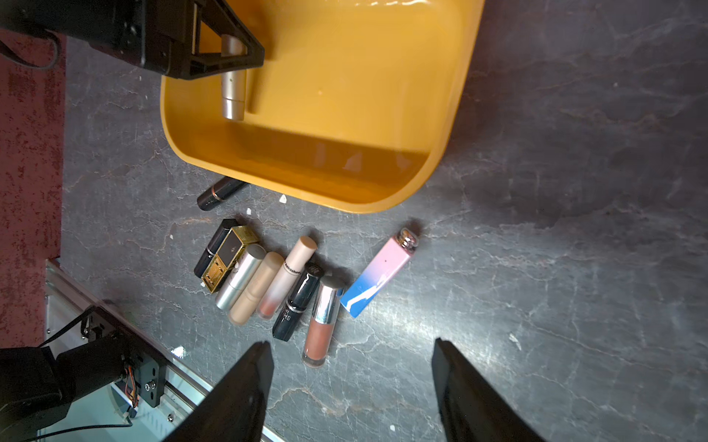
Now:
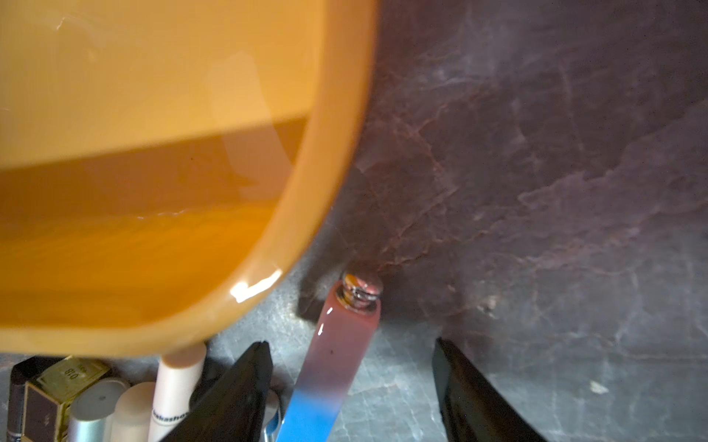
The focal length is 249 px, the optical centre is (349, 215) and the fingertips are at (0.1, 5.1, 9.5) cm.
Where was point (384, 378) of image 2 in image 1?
[402, 295]
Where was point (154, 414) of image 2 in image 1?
[285, 265]
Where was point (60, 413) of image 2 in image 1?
[240, 248]
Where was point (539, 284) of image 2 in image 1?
[497, 272]
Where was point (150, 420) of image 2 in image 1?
[281, 269]
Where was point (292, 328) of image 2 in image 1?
[364, 251]
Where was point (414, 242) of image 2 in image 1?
[441, 229]
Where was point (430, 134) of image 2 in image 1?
[466, 180]
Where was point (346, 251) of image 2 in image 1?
[406, 222]
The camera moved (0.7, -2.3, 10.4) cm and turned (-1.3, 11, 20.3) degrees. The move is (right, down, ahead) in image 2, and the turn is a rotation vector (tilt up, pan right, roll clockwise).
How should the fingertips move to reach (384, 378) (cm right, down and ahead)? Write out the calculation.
Same point in image 1: (402, 295)
Lens distortion: small
Without the rotation = (402, 295) rotated by (1.3, -11, -20.3) degrees = (377, 272)
Parallax in y = 272 - 378 = -106 px
Pixels from centre = 272 - 215 = 57 px
Depth = (focal length * move down - pixels from centre * move ahead) / parallax = (249 * (-2.3) - 57 * 10.4) / (-106) = (-572.7 - 592.8) / (-106) = -1165.5 / (-106) = 11.0 cm
Right of the camera ~ 1.6 cm
Down from the camera ~ 6.7 cm
From the fingertips = (right, down, depth) - fingertips = (1.6, 6.7, 11.0) - (0.1, 5.1, 9.5) = (1.5, 1.6, 1.5) cm
Between the fingers? no
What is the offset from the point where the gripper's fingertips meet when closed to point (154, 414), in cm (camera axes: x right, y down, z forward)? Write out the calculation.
Same point in image 1: (285, 265)
Lens distortion: small
Without the rotation = (285, 265) rotated by (1.3, -11, -20.3) degrees = (255, 291)
Parallax in y = 291 - 414 = -123 px
Pixels from centre = 291 - 215 = 76 px
Depth = (focal length * move down - pixels from centre * move ahead) / parallax = (249 * (-2.3) - 76 * 10.4) / (-123) = (-572.7 - 790.4) / (-123) = -1363.1 / (-123) = 11.1 cm
Right of the camera ~ -8.7 cm
Down from the camera ~ 8.3 cm
From the fingertips = (right, down, depth) - fingertips = (-8.7, 8.3, 11.1) - (0.1, 5.1, 9.5) = (-8.8, 3.2, 1.6) cm
Between the fingers? no
